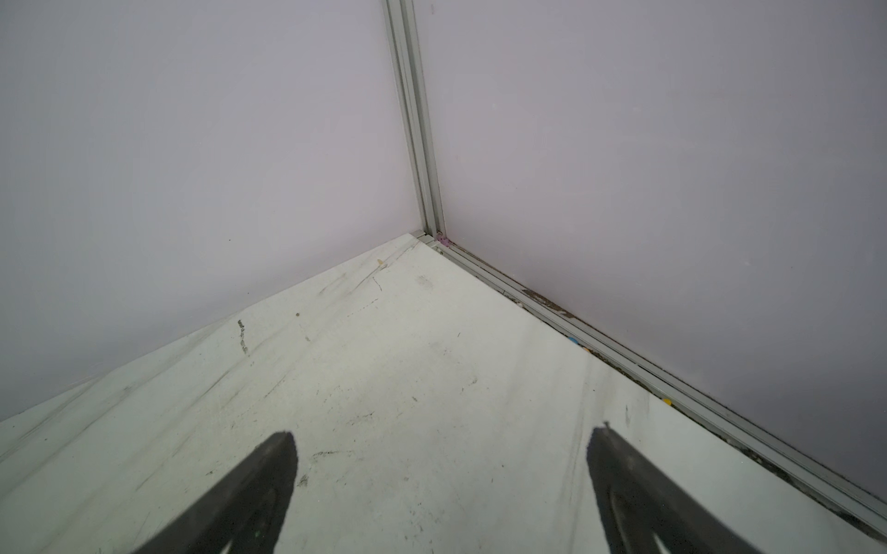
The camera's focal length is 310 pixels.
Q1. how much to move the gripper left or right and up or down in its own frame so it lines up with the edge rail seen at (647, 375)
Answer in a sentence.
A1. The in-plane displacement from the gripper axis to the edge rail seen at (647, 375) amounts to 196mm to the right and 124mm down.

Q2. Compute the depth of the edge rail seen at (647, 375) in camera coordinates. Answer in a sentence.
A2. The edge rail seen at (647, 375) sits 287mm from the camera.

